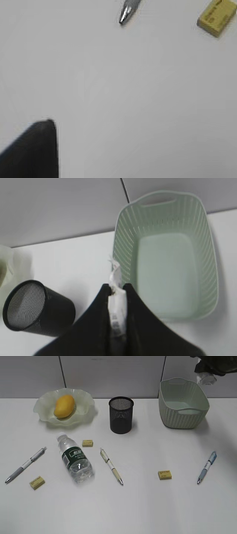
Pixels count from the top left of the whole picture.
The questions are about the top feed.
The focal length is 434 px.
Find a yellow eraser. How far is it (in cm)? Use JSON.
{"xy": [217, 14], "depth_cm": 37.0}
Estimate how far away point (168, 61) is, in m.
0.36
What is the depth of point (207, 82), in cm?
35.2
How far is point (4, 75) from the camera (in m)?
0.35
